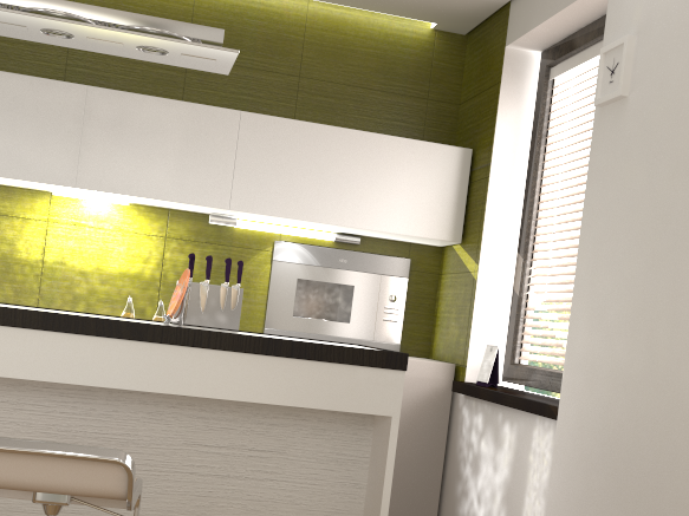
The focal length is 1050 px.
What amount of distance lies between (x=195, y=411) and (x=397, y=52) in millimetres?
2467

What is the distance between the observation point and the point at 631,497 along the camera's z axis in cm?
274

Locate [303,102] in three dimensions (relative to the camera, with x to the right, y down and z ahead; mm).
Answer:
(-193, -727, 4978)

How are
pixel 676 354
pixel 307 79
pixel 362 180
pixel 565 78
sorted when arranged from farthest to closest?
pixel 565 78 > pixel 307 79 > pixel 362 180 > pixel 676 354

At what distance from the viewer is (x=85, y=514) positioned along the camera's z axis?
3.14 metres

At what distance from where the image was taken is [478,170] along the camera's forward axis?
15.5 feet

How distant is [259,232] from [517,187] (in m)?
1.21

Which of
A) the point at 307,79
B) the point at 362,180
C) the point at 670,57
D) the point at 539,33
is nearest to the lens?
the point at 670,57

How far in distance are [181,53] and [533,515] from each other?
6.41 feet

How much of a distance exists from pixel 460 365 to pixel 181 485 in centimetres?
174

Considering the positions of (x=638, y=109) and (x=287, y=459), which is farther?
(x=287, y=459)

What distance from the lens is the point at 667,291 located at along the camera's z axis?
2721 mm

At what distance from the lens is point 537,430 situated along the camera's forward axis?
145 inches

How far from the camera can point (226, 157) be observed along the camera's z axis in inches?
179

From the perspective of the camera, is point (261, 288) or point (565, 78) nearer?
point (261, 288)

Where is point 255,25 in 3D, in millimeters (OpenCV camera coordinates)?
(-409, -1072, 4947)

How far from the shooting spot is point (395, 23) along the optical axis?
5.09 m

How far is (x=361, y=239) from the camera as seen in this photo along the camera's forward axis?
5.01 meters

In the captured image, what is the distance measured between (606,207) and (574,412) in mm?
627

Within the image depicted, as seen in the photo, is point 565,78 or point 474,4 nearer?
point 474,4

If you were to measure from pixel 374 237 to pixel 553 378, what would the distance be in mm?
1352

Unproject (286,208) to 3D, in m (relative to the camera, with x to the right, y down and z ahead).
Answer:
(-0.25, -0.21, 4.61)

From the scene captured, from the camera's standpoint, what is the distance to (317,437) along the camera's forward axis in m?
3.30
